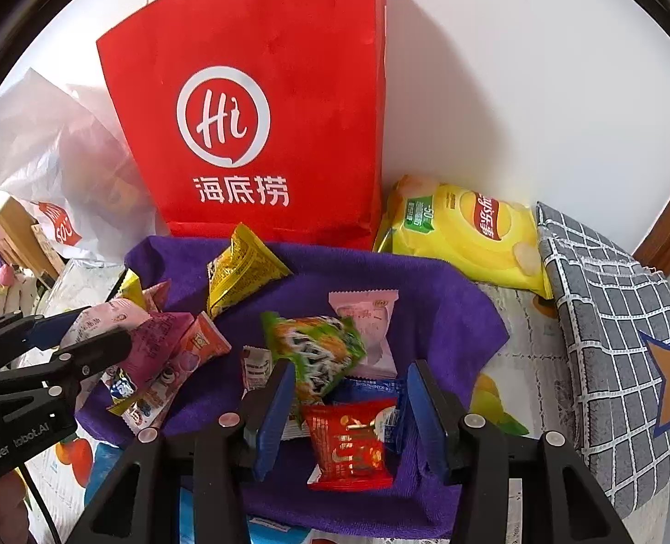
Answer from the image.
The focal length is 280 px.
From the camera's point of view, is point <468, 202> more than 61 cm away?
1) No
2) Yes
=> 1)
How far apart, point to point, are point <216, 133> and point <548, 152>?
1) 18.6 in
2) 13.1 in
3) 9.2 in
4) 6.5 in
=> 2)
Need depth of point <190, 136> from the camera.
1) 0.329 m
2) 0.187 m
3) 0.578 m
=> 2)
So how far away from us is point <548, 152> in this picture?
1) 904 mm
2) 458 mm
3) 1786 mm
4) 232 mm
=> 4)
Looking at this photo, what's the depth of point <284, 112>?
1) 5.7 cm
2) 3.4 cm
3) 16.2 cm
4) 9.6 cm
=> 3)
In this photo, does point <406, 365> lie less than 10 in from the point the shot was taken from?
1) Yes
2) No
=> 1)
